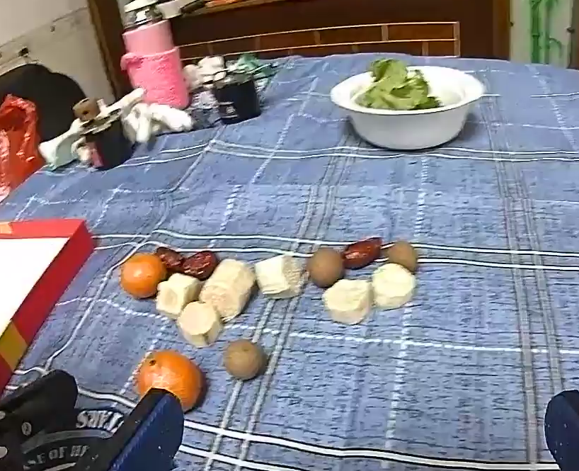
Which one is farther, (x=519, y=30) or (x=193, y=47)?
(x=193, y=47)

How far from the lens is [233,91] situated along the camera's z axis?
20.56 inches

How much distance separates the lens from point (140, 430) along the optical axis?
0.082 metres

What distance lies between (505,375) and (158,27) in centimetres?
59.8

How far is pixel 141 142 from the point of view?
502 millimetres

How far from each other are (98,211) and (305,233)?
0.773 feet

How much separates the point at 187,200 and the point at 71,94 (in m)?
1.384

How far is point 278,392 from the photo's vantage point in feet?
0.718

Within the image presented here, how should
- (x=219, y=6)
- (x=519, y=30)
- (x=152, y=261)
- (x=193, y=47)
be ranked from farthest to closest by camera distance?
(x=193, y=47)
(x=219, y=6)
(x=519, y=30)
(x=152, y=261)

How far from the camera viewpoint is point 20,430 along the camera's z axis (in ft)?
0.409

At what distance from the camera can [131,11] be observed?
0.541m

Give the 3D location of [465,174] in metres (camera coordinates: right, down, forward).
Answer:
(0.151, -0.055, 0.354)

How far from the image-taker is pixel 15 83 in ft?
4.050

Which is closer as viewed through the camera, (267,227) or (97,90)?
(267,227)

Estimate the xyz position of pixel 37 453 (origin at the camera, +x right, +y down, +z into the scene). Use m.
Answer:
(-0.158, 0.124, 0.206)

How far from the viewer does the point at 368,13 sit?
1.106m

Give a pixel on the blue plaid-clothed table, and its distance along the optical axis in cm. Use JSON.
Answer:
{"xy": [492, 219], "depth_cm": 29.8}

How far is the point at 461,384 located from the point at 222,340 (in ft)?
0.462
